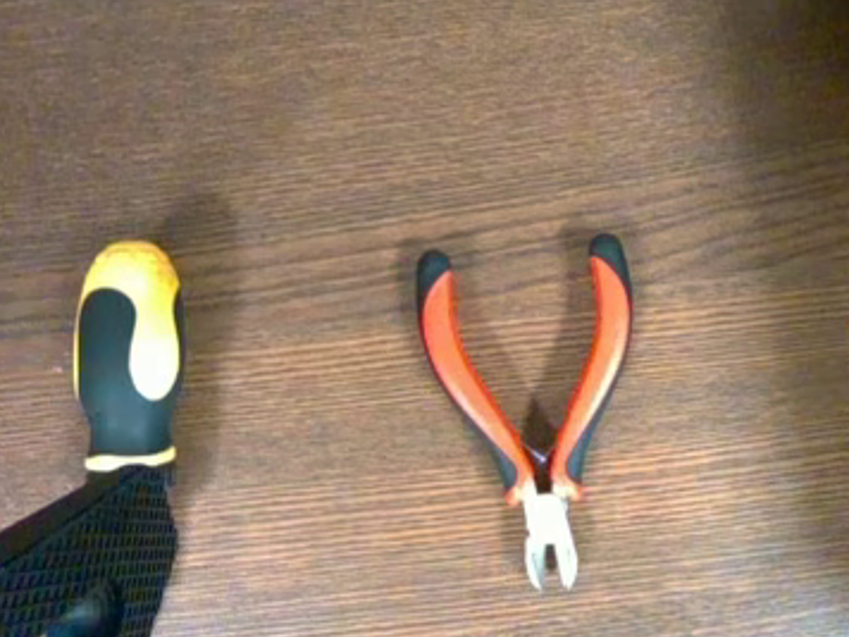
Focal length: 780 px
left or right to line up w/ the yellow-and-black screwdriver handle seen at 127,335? left
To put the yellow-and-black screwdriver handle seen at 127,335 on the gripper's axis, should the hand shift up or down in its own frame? down
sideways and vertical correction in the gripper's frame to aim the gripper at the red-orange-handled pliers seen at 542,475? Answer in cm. 0.1 to the right / 10.0 down
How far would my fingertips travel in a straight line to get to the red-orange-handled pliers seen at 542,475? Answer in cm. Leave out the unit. 14.9
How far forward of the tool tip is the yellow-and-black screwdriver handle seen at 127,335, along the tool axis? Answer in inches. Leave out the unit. 4.5
